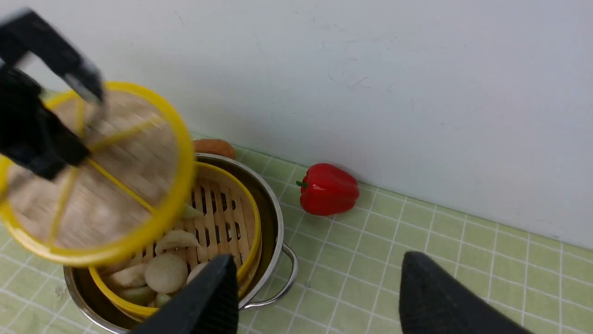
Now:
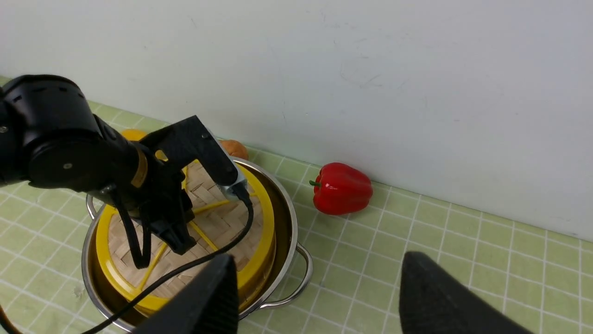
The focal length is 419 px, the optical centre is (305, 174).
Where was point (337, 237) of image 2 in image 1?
[324, 238]
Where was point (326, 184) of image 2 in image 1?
[313, 185]
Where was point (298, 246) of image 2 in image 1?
[284, 246]
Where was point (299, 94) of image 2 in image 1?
[287, 94]
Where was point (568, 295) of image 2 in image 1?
[549, 297]
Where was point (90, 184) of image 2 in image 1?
moved
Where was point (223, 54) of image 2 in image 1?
[211, 53]
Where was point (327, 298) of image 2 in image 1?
[312, 299]
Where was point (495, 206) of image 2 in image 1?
[480, 209]
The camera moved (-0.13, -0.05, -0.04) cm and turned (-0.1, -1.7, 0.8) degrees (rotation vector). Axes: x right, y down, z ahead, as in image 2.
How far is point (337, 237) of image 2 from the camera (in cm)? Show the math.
In image 1: (324, 238)
Lens distortion: small
With the camera's turn undone = (324, 238) rotated by (0.1, 1.7, -0.8) degrees = (337, 237)
Disparity in x = 337 − 337 = 0 px, too small to triangulate
Depth ≈ 63.6 cm
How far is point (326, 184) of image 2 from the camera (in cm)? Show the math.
In image 1: (313, 185)
Lens distortion: small
With the camera's turn undone = (313, 185) rotated by (0.1, 1.7, -0.8) degrees = (326, 184)
Disparity in x = 326 − 326 = 0 px, too small to triangulate
Depth ≈ 61.7 cm
